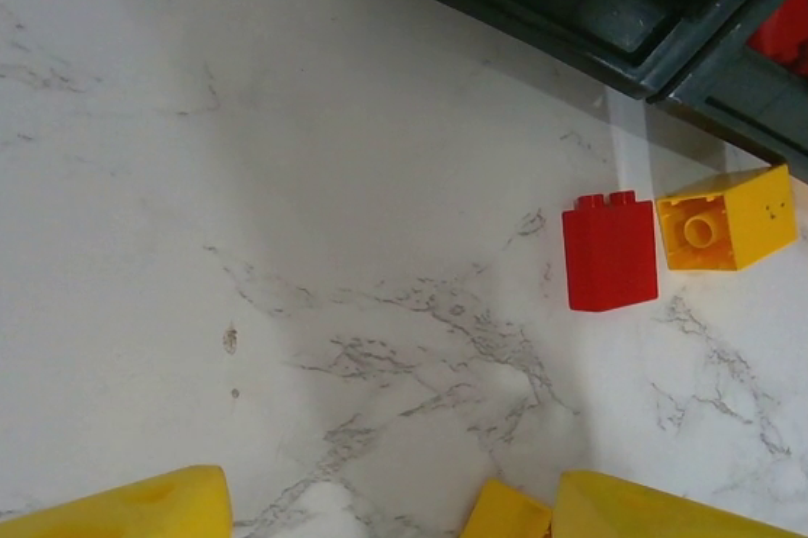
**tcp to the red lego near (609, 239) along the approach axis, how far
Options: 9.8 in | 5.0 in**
5.0 in

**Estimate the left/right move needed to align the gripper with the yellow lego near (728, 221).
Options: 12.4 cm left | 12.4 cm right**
12.4 cm right

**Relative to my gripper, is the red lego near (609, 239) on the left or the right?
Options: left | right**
right

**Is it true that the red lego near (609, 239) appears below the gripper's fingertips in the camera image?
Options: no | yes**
no

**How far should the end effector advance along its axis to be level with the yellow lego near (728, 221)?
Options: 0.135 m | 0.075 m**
0.135 m

